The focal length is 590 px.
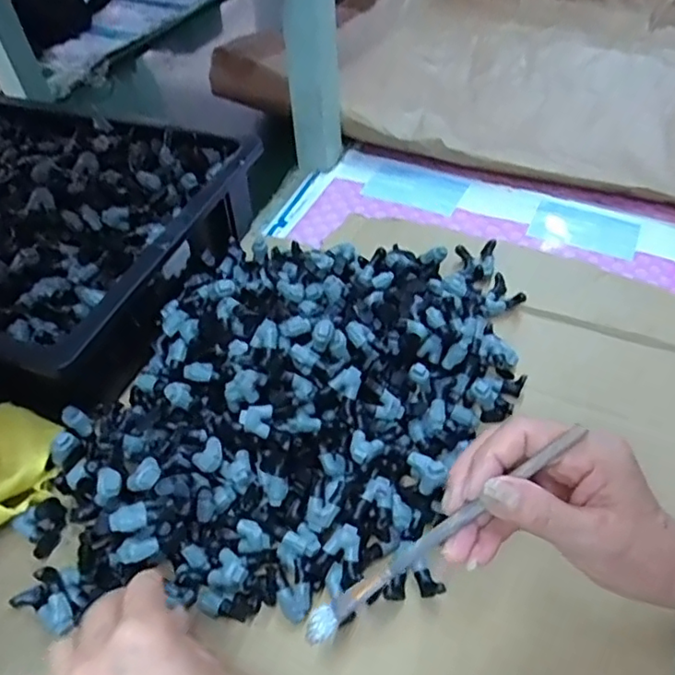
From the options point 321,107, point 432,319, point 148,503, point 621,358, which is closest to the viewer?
point 148,503

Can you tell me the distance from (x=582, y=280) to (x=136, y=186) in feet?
1.38

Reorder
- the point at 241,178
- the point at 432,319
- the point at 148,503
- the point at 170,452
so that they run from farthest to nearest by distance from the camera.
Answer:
1. the point at 241,178
2. the point at 432,319
3. the point at 170,452
4. the point at 148,503

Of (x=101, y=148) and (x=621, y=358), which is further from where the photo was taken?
(x=101, y=148)

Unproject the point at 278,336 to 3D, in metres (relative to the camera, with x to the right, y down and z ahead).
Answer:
(-0.043, 0.000, 0.443)

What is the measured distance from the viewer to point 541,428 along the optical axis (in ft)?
0.91

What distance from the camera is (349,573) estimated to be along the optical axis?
36.7cm

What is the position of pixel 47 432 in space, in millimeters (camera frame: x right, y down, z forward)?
(-207, 69, 433)

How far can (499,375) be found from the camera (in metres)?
0.47

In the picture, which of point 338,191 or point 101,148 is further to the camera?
point 338,191

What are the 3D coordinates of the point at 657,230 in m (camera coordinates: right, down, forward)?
(0.337, -0.113, 0.606)

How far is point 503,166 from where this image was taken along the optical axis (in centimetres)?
66.1

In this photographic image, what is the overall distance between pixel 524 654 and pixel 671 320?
32.3cm

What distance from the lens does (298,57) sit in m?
0.62

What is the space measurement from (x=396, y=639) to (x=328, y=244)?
1.235 ft

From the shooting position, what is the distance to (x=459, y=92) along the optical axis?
0.80 m

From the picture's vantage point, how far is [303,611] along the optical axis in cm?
36.0

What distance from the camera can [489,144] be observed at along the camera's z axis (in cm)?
66.1

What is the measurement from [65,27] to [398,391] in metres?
0.86

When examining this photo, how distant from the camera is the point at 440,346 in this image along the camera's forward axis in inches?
18.51

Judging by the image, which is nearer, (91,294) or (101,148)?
(91,294)

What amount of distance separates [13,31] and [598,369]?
0.80 meters

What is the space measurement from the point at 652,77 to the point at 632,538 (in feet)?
2.52
